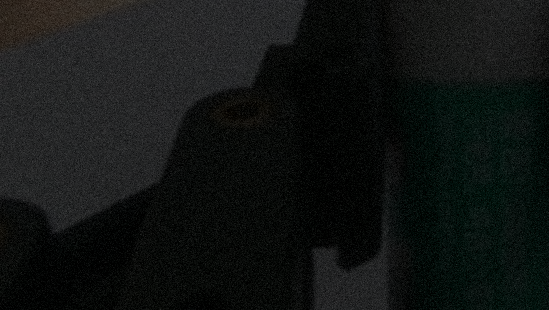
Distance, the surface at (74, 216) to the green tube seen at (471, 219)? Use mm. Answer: 243mm
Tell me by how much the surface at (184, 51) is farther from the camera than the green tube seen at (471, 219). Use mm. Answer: 275mm
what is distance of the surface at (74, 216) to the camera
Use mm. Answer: 312mm
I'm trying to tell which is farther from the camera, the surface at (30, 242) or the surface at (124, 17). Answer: the surface at (124, 17)
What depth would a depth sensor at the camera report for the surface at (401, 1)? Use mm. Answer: 97mm
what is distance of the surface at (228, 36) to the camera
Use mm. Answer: 375mm
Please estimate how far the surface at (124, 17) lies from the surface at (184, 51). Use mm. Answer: 44mm
